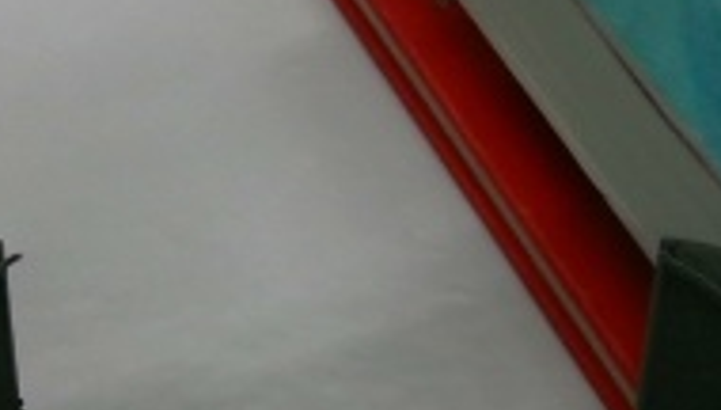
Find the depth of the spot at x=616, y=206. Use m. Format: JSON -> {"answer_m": 0.116}
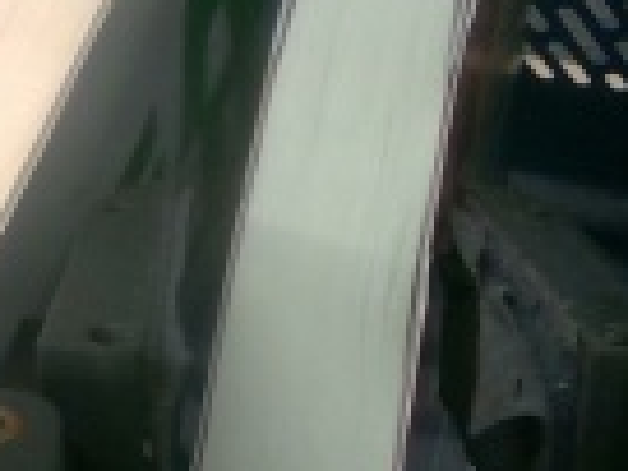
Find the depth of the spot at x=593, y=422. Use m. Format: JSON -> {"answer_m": 0.074}
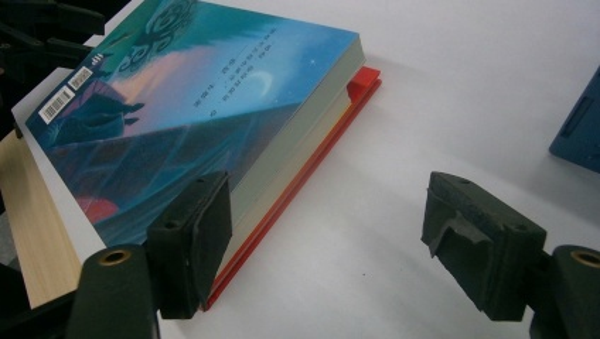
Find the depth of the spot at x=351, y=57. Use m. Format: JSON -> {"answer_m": 0.167}
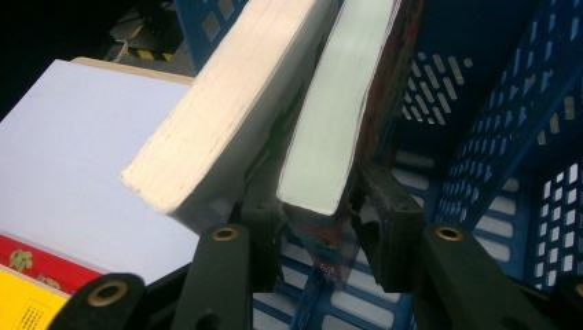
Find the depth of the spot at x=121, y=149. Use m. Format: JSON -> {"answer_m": 0.424}
